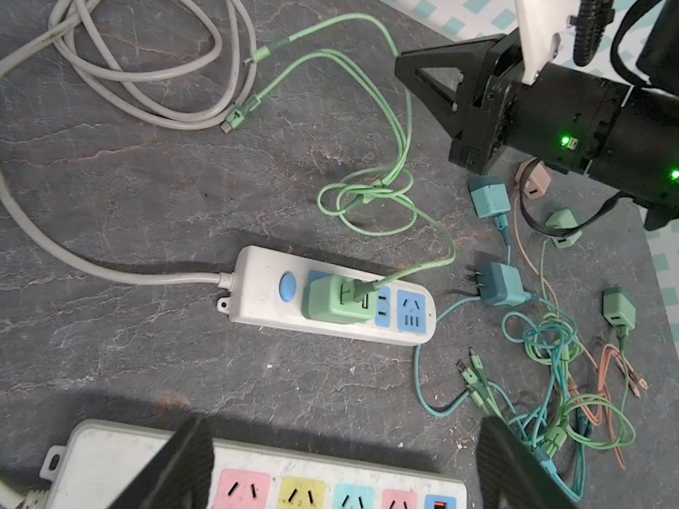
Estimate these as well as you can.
The approach-axis offset between the TCP and the green plug near <335, 299> is sixteen centimetres.
